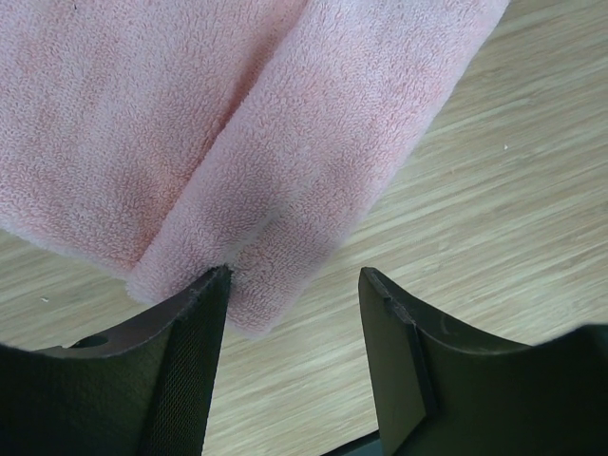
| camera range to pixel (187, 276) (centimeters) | 15.0 |
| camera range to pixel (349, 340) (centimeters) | 19.9 |
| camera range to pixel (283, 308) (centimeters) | 16.9 |
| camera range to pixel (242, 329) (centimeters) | 16.9 |
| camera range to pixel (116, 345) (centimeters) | 7.3 |
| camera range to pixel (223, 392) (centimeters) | 19.2 |
